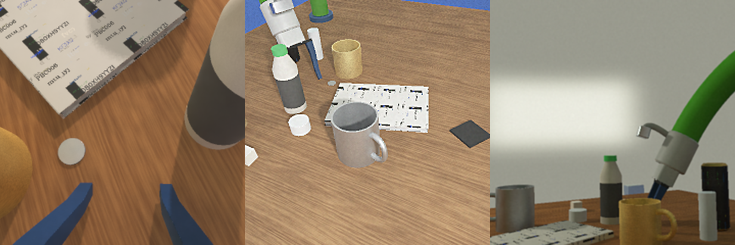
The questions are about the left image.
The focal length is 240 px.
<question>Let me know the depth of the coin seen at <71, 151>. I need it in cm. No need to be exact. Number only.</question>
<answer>20</answer>
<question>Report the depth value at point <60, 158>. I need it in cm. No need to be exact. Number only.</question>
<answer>19</answer>
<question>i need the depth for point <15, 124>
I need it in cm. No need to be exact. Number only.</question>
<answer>21</answer>
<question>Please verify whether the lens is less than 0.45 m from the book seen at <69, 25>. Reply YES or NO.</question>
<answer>YES</answer>
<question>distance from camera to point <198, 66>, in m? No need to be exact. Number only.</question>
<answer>0.21</answer>
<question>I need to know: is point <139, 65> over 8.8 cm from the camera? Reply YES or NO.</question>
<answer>YES</answer>
